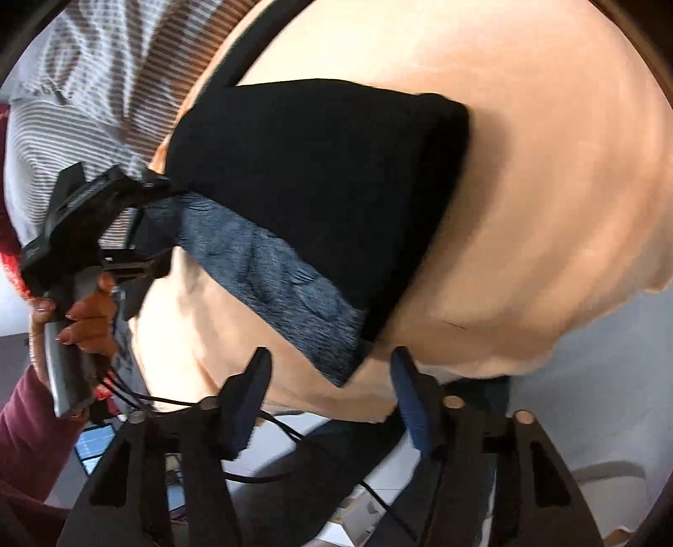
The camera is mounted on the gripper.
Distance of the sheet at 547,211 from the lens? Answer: Approximately 7.0 cm
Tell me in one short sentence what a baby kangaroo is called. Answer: A baby kangaroo is called a joey.
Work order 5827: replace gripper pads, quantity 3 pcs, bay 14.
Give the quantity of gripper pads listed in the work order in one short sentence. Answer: The work order lists 3 pcs of gripper pads.
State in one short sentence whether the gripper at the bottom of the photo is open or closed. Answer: The gripper is open.
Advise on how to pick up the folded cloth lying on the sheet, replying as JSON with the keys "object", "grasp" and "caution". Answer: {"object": "folded cloth", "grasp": "pinch all the layers together at a folded edge and lift slowly", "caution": "avoid catching the sheet underneath"}
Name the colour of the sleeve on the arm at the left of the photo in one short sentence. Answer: The sleeve is maroon.
